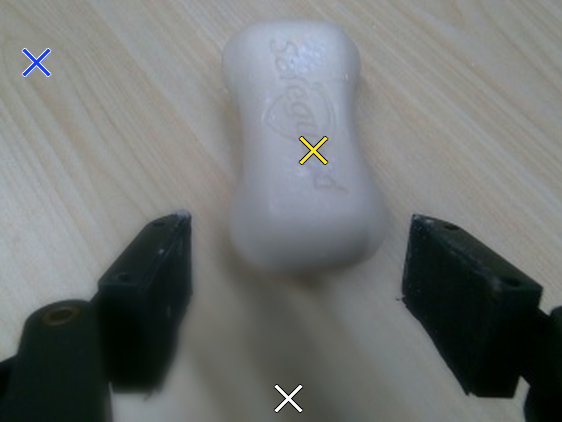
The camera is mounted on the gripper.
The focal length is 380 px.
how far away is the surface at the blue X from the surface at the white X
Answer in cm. 16.2
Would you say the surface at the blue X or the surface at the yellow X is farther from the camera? surface at the blue X
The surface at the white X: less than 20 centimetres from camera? Yes.
